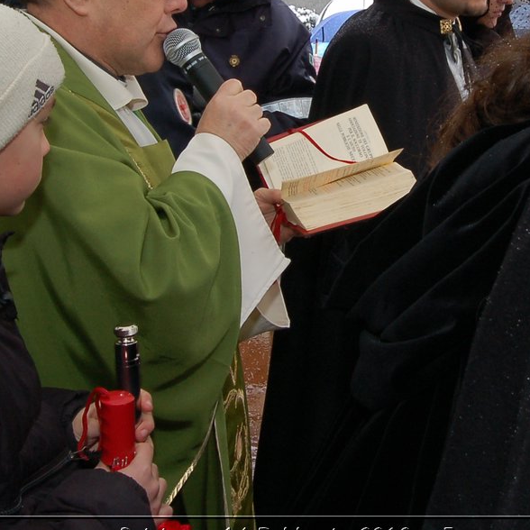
At what distance from the camera does the microphone at pixel (203, 75) appear?
(A) 2.05 m (B) 0.99 m
(A)
Where along the depth axis is the man wearing tall top hat at pixel (405, 109), counting from the camera?
(A) 2.59 m (B) 1.74 m
(A)
please estimate depth for the open red book at pixel (335, 171)
(A) 2.01 m (B) 3.83 m
(A)
